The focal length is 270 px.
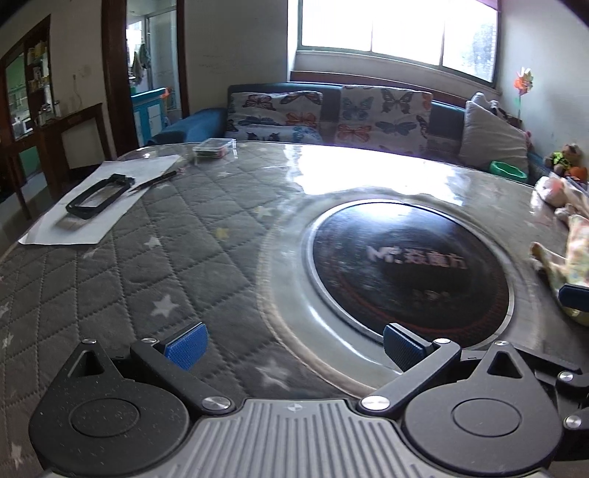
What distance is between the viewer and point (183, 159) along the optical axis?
1.558ft

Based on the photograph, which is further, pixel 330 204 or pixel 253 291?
pixel 330 204

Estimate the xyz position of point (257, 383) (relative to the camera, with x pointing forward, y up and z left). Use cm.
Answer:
(16.1, -8.0, 2.4)

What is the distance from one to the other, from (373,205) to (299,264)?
0.152 metres

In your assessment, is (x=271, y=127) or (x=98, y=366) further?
(x=271, y=127)

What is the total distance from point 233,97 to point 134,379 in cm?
193.6

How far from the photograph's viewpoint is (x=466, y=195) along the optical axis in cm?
39.3

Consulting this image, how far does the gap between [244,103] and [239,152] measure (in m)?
1.376

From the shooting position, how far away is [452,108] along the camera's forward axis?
1.507 m

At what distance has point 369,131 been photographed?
1.563 metres

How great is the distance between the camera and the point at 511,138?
1.398m

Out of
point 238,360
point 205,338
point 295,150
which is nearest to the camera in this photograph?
point 205,338

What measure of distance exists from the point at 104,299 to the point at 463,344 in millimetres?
315

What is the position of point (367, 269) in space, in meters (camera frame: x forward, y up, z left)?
(0.251, -0.011, -0.067)

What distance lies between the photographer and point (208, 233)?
0.939ft

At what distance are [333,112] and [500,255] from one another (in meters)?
1.664

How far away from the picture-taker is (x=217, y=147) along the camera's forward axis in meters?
0.465

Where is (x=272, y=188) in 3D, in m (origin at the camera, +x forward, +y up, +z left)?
(0.370, 0.096, 0.032)

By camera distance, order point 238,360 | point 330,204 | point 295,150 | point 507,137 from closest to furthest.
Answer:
point 238,360 → point 330,204 → point 295,150 → point 507,137

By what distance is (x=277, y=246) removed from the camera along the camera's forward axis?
0.896 ft

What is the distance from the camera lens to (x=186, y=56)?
1.546 m

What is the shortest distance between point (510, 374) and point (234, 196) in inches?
13.68
